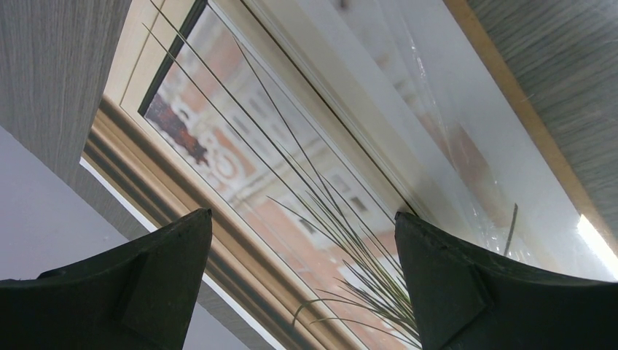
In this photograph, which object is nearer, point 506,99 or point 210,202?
point 506,99

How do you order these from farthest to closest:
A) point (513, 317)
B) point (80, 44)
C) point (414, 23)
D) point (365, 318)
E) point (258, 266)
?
point (258, 266), point (365, 318), point (80, 44), point (414, 23), point (513, 317)

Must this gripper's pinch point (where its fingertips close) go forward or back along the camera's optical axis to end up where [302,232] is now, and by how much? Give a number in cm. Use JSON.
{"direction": "forward", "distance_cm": 4.9}

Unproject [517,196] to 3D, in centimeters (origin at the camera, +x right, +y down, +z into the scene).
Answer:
(8.1, 0.8, 12.2)

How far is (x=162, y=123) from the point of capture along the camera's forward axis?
0.20 meters

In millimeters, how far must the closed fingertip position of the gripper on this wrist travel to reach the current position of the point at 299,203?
33

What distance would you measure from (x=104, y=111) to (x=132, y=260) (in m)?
0.18

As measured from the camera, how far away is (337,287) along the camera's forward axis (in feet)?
0.72

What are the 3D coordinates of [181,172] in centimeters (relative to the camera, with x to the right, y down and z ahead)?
(-8.8, -0.3, 21.9)

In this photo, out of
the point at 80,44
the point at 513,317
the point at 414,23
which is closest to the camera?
the point at 513,317

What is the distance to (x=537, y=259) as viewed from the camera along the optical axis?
0.441ft

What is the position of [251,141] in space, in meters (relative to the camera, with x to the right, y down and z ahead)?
(-0.031, -0.019, 0.169)

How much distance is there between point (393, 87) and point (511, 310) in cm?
8.2

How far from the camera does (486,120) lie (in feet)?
0.36

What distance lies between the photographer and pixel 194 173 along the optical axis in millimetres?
213

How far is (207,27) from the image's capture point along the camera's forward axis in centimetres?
13.8

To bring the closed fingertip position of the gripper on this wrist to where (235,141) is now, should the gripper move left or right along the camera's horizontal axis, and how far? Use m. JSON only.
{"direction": "left", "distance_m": 0.038}

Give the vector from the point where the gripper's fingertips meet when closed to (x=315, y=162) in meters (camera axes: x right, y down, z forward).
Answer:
(0.006, -0.025, 0.009)

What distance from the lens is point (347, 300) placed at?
0.728ft

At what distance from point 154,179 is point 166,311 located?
0.539 ft

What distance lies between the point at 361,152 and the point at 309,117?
2.8 cm

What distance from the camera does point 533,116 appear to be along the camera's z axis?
103 mm

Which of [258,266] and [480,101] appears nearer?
[480,101]

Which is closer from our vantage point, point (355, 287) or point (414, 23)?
point (414, 23)

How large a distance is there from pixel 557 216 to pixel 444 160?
4.6cm

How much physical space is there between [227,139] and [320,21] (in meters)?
0.09

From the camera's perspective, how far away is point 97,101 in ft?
0.70
